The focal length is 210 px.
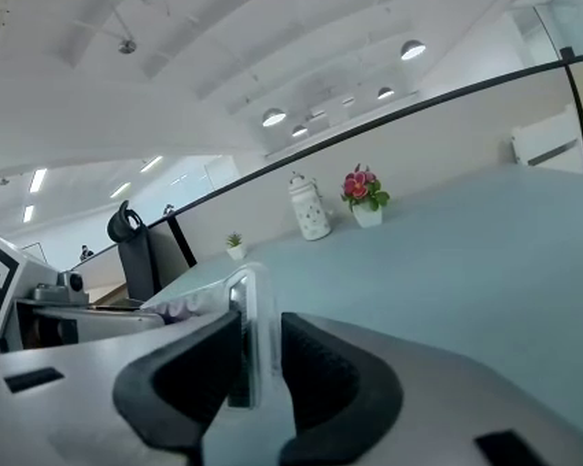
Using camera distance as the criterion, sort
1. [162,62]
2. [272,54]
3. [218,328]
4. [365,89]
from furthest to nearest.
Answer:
[365,89], [272,54], [162,62], [218,328]

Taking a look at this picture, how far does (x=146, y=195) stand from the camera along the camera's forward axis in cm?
544.6

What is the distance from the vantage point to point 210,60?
270.8 centimetres

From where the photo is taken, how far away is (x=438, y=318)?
203 millimetres

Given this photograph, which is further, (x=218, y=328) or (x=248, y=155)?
(x=248, y=155)

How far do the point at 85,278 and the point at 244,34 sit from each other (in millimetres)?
4062

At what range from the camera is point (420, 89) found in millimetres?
4571

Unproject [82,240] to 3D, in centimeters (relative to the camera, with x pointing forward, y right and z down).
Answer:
(395.2, -551.0, 36.9)

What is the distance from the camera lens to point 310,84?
4.468m

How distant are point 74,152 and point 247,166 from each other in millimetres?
4251

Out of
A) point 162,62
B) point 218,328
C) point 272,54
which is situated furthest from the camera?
point 272,54

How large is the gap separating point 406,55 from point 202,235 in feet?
14.526

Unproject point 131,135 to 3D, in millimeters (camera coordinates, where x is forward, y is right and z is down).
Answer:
(2219, -2270, -1370)

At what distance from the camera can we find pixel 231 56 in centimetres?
283.6

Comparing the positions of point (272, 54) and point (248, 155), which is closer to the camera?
point (272, 54)

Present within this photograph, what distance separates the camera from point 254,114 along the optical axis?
4.777 meters

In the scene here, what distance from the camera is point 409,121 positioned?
534 millimetres

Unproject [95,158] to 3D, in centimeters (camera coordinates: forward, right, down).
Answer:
(178.2, -240.5, -87.6)

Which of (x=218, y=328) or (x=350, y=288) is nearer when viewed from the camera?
(x=218, y=328)

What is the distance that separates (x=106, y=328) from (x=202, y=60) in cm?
415.0

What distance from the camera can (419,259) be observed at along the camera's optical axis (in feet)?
1.035

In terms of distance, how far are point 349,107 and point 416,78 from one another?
2.060m

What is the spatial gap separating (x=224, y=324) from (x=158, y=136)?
12.092 feet
